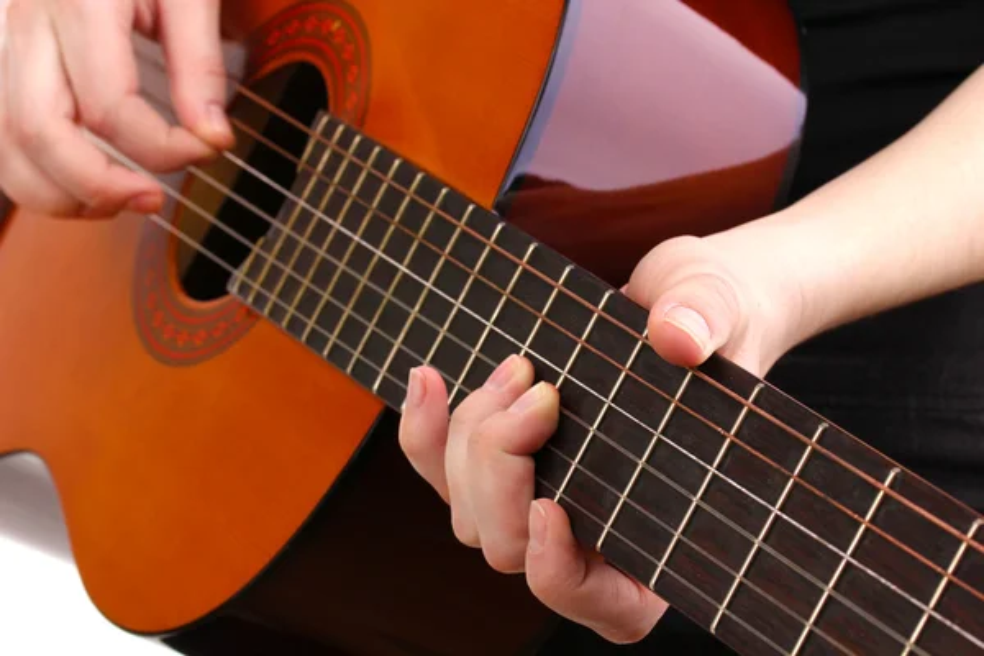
depth from camera for the guitar soundhole at pixel (248, 179)
[metres] A rough figure will do.
0.47 metres

How far off is point (358, 250) from the guitar soundhole at pixel (248, 179), in metres? A rough figure will do.
0.10 metres

I need the actual distance from point (397, 378) to point (545, 223), not the on-screen one. [metres] A rough figure will do.
0.06 metres

Is point (358, 250) nearer than 0.9 metres to the camera or not?
yes

Estimate how far from the lens point (397, 378) is. [metres] A rough figure will do.
0.36 metres

Can you tell how far point (707, 174) is from the camera, in metres? A rough figure will do.
0.39 metres

How far is point (545, 223) from where the picture was taken, in metres? A rough figure will do.
0.37 metres

